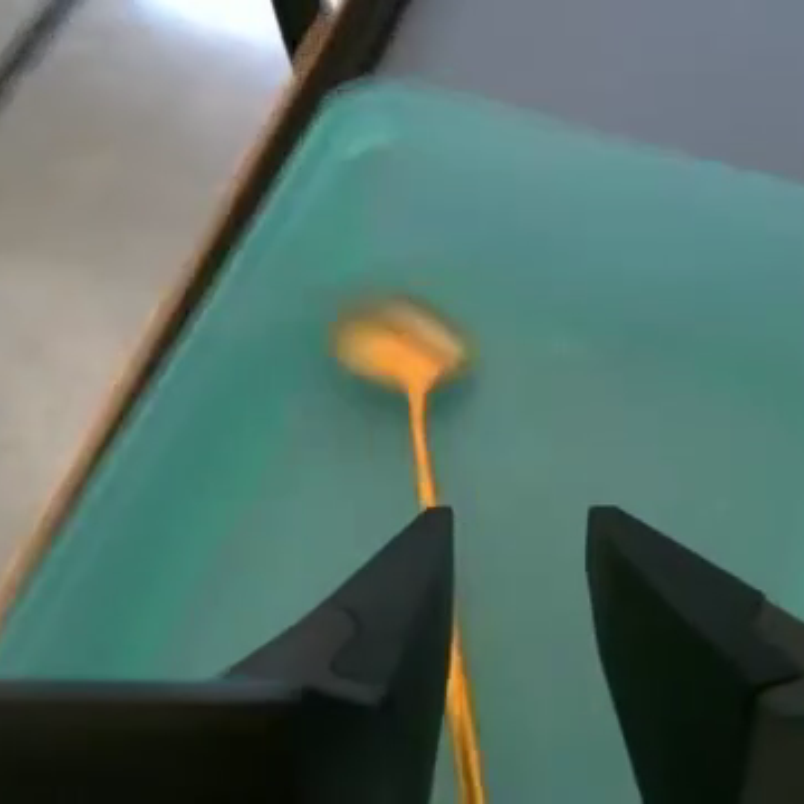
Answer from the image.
TCP to the gold spoon near (416, 447) along tool axis: 112 mm
L/R of the gold spoon near (416, 447) w.r.t. gripper: left
